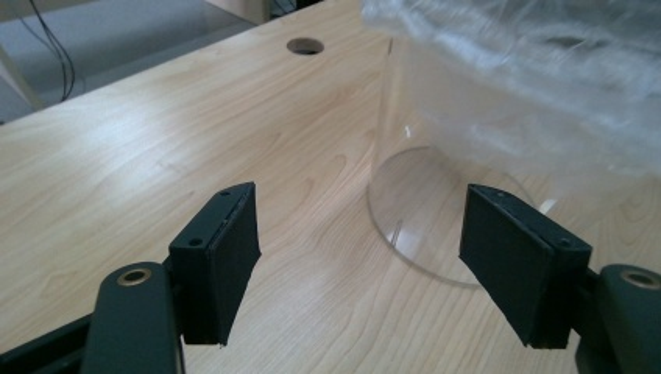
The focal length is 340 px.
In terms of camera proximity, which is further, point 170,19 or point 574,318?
point 170,19

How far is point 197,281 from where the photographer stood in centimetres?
6.9

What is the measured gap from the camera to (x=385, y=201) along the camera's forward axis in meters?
0.273

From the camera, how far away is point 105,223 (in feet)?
0.794

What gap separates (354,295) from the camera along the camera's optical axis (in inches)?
8.67

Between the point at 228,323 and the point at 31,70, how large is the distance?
1.939 metres

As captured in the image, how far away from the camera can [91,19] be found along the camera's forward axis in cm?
180.7

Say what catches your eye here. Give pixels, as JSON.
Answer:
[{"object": "crinkled clear plastic liner", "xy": [538, 70]}, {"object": "clear round container", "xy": [437, 218]}]

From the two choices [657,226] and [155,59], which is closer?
[657,226]

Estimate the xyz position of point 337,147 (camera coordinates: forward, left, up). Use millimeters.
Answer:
(313, -6, 37)

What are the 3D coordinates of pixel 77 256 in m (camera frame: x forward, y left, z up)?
(0.224, 0.169, -0.046)

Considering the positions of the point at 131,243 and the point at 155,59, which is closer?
the point at 131,243

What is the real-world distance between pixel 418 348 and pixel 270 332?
0.292 feet

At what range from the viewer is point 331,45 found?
0.445 metres

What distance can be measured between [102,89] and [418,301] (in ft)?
1.205

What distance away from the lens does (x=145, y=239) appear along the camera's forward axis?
23.6cm

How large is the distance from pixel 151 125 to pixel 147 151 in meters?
0.037

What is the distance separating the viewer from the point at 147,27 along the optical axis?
1.812 meters
